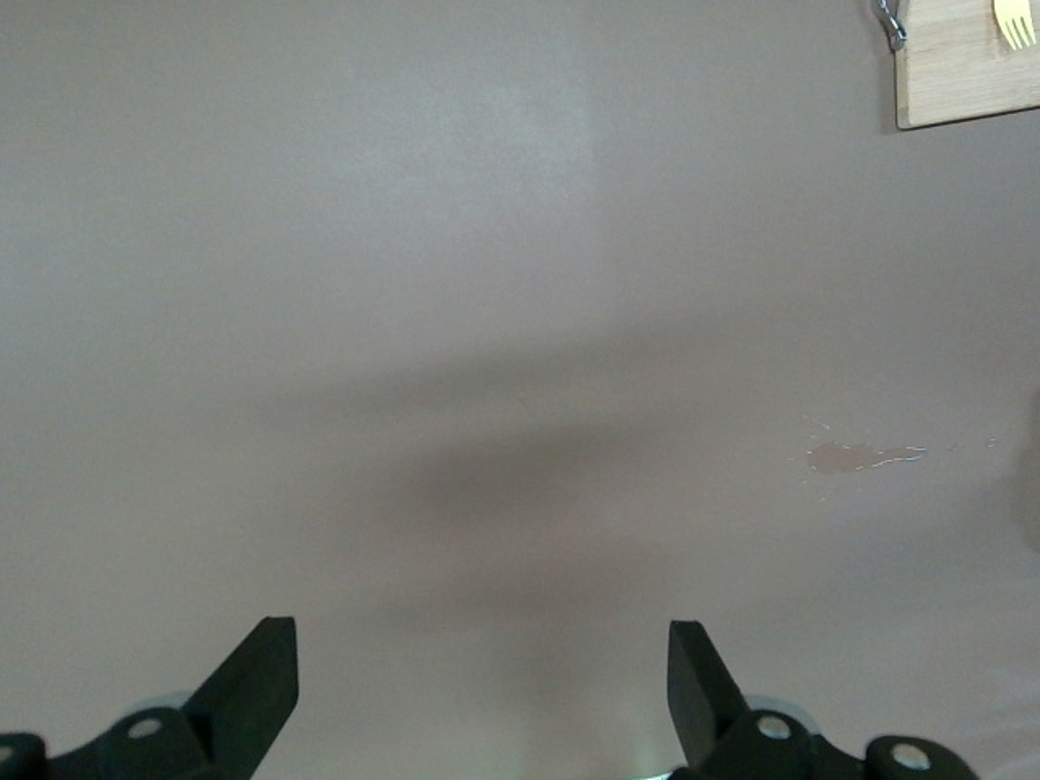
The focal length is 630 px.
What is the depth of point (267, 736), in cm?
13.2
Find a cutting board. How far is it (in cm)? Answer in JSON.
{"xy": [970, 67], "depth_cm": 49.5}
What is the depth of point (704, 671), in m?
0.12
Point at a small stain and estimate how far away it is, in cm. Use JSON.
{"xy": [860, 457], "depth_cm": 58.6}
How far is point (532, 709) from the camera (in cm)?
63.5
